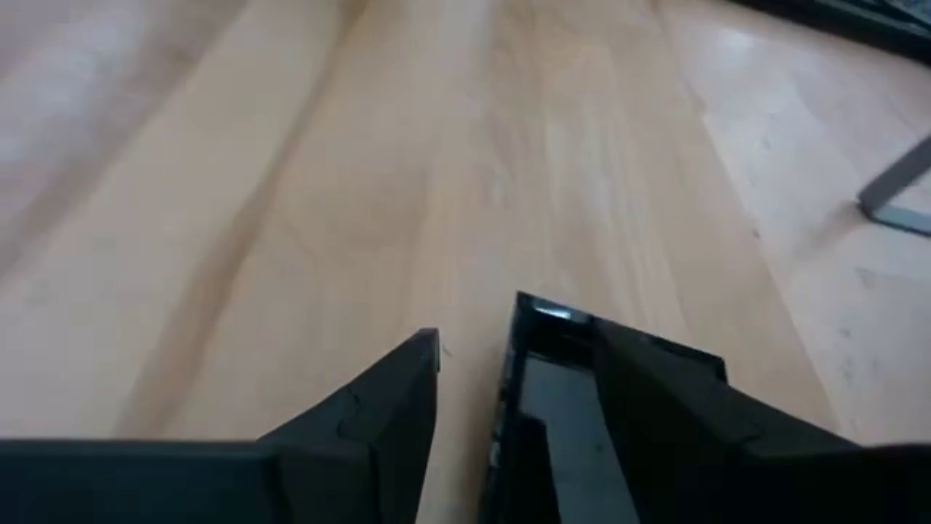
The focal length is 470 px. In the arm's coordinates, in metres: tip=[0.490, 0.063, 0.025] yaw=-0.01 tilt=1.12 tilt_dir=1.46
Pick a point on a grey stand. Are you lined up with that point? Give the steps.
Grey stand: at (904, 219)
Spot straight below the gripper: (496, 376)
Gap right in the image ≈ 0.224 m
Gap up in the image ≈ 0.121 m
Image right, in the arm's axes = (cos(yaw), sin(yaw)) = (cos(-0.01), sin(-0.01)) = (1.000, -0.010)
Image up, in the arm's axes = (-sin(yaw), cos(yaw)) = (0.010, 1.000)
Move = gap right × image right + gap up × image up = 0.224 × (1.000, -0.010) + 0.121 × (0.010, 1.000) = (0.225, 0.119) m
Target = tip + move = (0.490, 0.063) + (0.225, 0.119) = (0.715, 0.182) m
Distance to move = √(0.225² + 0.119²) = 0.255 m
Lined up (within 0.02 m)? 0.255 ≥ 0.02, so no
